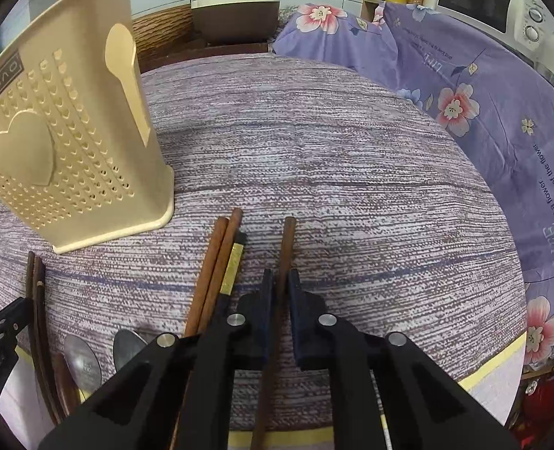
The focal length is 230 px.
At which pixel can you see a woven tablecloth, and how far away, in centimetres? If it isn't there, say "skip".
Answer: (353, 165), 18.1 cm
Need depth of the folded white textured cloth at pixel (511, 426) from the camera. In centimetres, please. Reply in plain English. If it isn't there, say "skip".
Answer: skip
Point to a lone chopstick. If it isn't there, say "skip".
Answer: (286, 239)
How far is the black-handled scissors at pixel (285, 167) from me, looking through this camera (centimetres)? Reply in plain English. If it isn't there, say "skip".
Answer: skip
